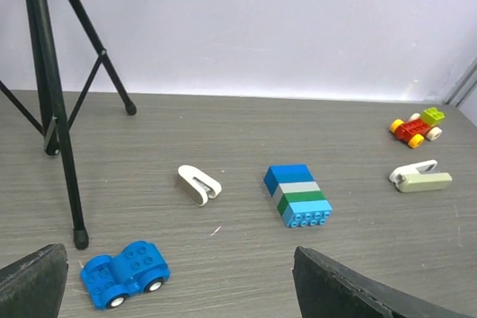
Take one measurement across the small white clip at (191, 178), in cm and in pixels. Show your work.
Real span: about 6.7 cm
Edge pixels: (178, 167), (213, 198)
Span in the image = sqrt((213 - 178)^2 + (198 - 167)^2) = 47 px
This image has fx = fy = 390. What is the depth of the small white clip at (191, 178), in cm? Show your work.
Depth = focal length * real span / span in the image = 390 * 6.7 / 47 = 55.6 cm
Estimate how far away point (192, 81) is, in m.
0.755
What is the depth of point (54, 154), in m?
0.580
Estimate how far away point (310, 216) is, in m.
0.556
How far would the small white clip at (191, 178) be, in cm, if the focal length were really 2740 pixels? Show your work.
Depth = focal length * real span / span in the image = 2740 * 6.7 / 47 = 390.6 cm
